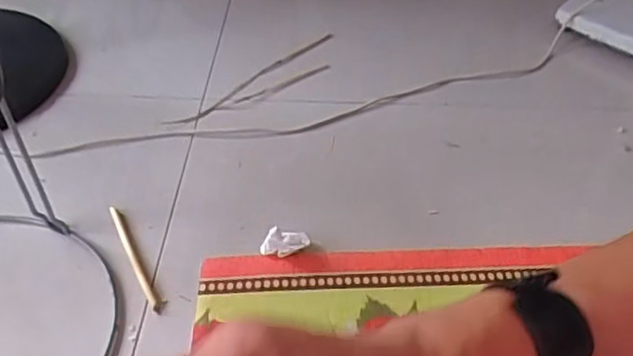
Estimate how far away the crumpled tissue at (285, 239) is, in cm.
75.7
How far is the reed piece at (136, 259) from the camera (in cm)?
76.7
